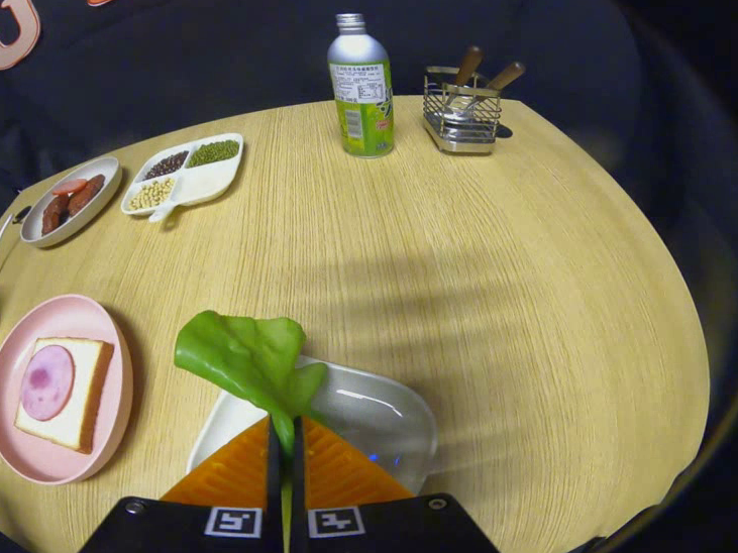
Question: Estimate the distance that separates the white tray at (384, 409) and the round wooden table at (440, 273). Use m. Roughly is fine. Just the number.
Answer: 0.13

Question: Estimate the distance that separates the surface at (23, 255) and the green bottle at (362, 88). Use m. Roughly is fine. Just the number.
Answer: 0.56

Question: Estimate the distance that separates the surface at (80, 236) and the surface at (48, 206). Use m. Roughly is fine. Just the number.
Answer: 0.14

Question: Estimate the distance that separates the surface at (175, 196) and the surface at (145, 439). Use m. Roughly is fine. Just the number.
Answer: 0.30

Question: Estimate the distance that separates the surface at (31, 198) and the surface at (442, 304). Use m. Roughly is fine. Just the number.
Answer: 0.85

Question: Out of the surface at (80, 236) and the white tray at (384, 409), which one is the farther away?
Answer: surface at (80, 236)

